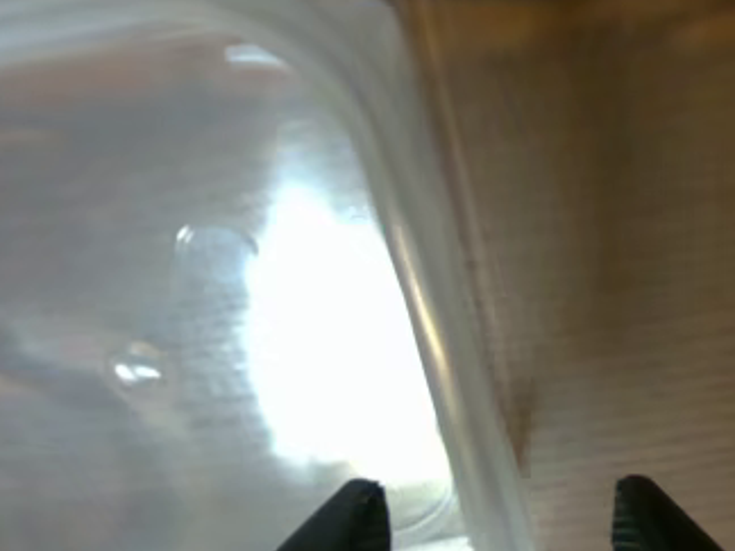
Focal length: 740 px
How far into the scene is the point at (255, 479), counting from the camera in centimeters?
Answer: 21.8
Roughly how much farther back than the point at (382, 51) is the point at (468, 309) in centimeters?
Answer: 2.5
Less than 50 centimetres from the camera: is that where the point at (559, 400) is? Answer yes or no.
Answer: Yes
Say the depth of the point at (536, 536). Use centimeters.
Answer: 21.5
